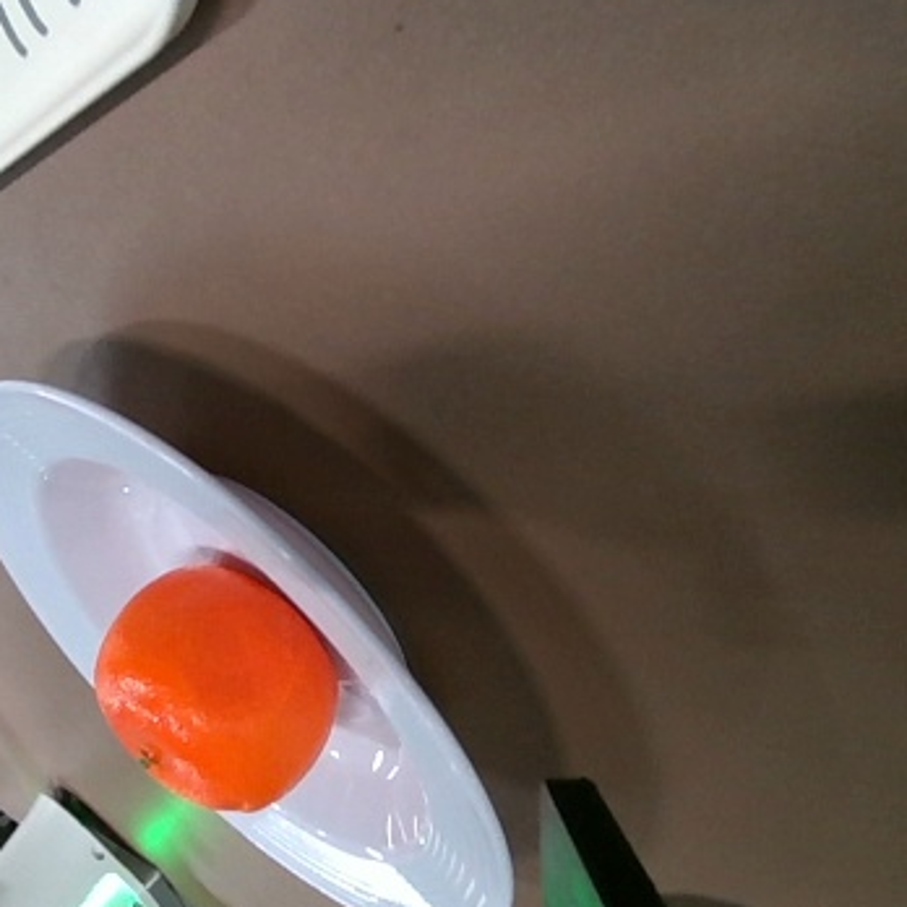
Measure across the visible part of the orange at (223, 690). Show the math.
Real size: about 7.3 cm
Edge pixels: (132, 599), (306, 772)
Apparent size = sqrt((306 - 132)^2 + (772 - 599)^2) = 245 px
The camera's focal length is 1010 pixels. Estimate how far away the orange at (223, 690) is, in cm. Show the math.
Depth = focal length * real size / apparent size = 1010 * 7.3 / 245 = 30.1 cm
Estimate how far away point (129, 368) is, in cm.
29.5
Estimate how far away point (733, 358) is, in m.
0.156
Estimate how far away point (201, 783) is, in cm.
29.5
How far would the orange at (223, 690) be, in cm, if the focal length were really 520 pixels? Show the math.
Depth = focal length * real size / apparent size = 520 * 7.3 / 245 = 15.5 cm
